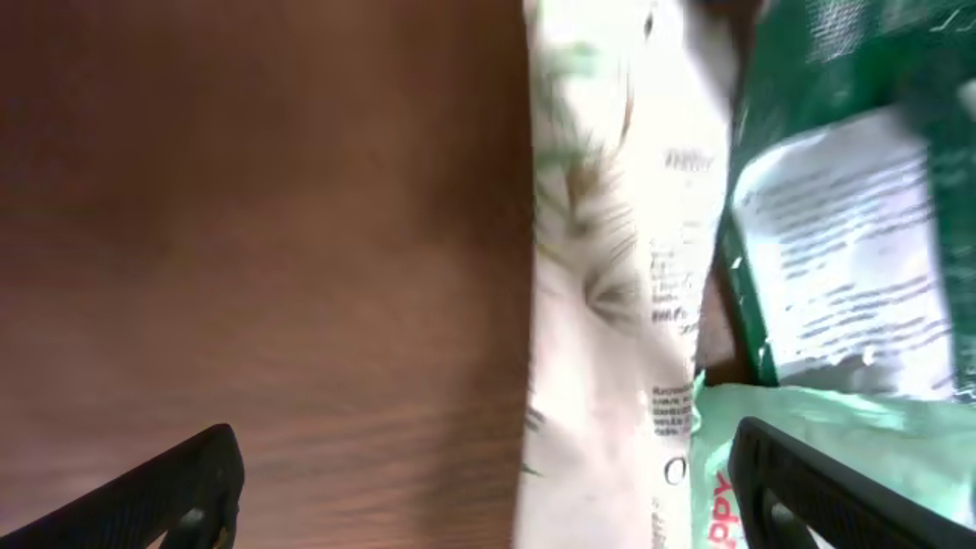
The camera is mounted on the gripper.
### Suppose I flip the picture like a mirror. Where does the pale pouch at (x=632, y=60) land relative to the green packet at (x=848, y=235): left or right?
right

### To avoid crossing, the arm entering from the image's right edge should take which object, the pale pouch at (x=632, y=60) or the green packet at (x=848, y=235)?
the green packet

